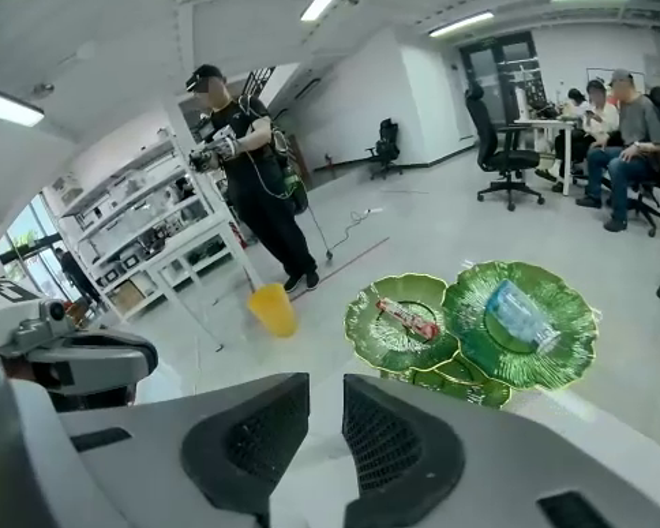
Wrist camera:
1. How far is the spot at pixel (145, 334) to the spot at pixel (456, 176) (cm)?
468 cm
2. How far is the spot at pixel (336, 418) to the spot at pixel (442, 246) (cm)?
144 cm
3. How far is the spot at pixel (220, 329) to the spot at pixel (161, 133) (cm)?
246 cm
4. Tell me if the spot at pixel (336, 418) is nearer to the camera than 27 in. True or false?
True
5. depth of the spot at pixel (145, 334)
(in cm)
186 cm
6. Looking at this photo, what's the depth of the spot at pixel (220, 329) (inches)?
59 in
